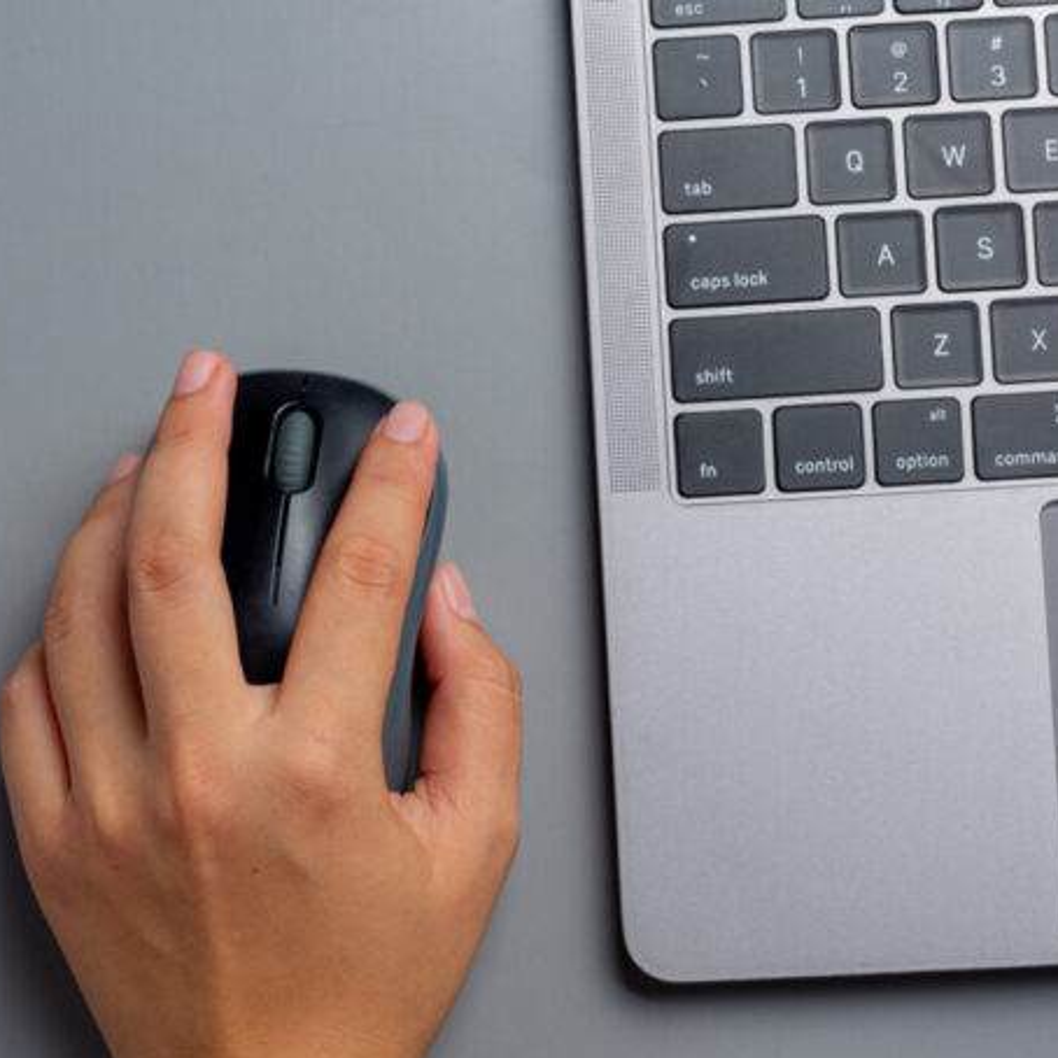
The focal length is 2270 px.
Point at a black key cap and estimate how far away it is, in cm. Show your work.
Pixel: (777, 355)
Edges: (672, 362), (882, 348)
Size in the image = sqrt((882 - 672)^2 + (362 - 348)^2) = 210 px
Real size ≈ 4.2 cm
Distance = focal length * real size / size in the image = 2270 * 4.2 / 210 = 45.4 cm
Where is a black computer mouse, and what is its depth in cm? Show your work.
Pixel: (297, 520)
Edges: (273, 371), (390, 786)
Size in the image = sqrt((390 - 273)^2 + (786 - 371)^2) = 431 px
Real size ≈ 8.1 cm
Distance = focal length * real size / size in the image = 2270 * 8.1 / 431 = 42.7 cm
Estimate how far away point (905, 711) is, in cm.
44.6
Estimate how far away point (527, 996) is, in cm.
45.5
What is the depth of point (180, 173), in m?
0.470
